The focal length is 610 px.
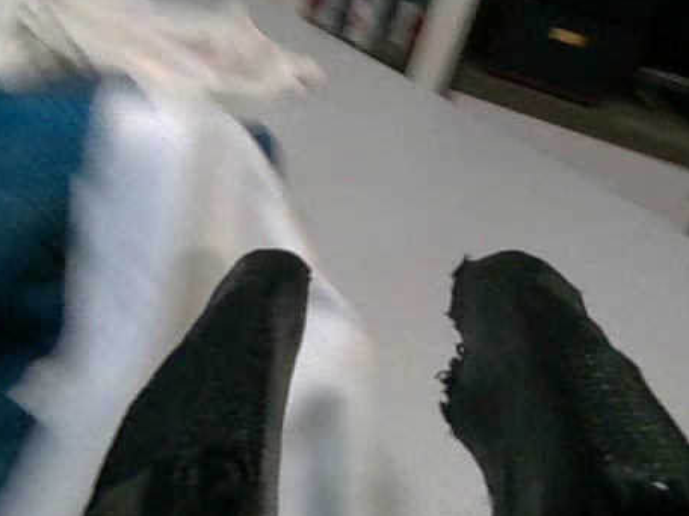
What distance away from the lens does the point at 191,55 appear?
0.544 meters

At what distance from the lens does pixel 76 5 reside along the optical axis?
0.526 m

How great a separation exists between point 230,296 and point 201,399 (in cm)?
2.1

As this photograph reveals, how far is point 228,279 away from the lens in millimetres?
92

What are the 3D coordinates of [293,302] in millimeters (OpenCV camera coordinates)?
(-8, 7, 93)

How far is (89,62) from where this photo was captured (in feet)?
1.563

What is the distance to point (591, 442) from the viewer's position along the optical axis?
6.2 cm

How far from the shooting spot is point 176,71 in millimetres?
519

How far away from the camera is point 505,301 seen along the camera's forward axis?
0.083 meters

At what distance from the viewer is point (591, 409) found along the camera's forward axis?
6.5cm

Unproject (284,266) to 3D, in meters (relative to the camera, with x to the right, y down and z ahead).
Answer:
(-0.010, 0.001, 0.098)

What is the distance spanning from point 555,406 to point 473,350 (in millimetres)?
26

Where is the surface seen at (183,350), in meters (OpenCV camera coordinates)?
(-0.019, 0.011, 0.071)

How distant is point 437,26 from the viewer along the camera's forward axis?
1.131 metres
